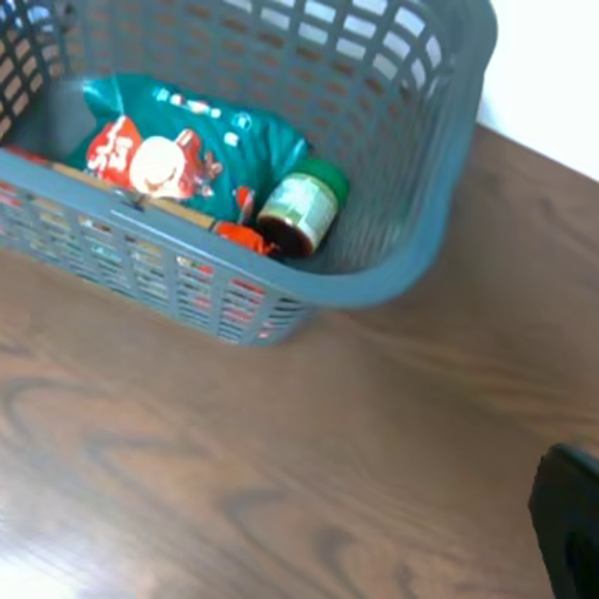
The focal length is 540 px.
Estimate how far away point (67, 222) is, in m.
0.373
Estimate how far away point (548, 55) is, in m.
0.601
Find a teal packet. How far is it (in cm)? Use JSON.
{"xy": [182, 147], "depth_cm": 51.7}
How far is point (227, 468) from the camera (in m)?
0.516
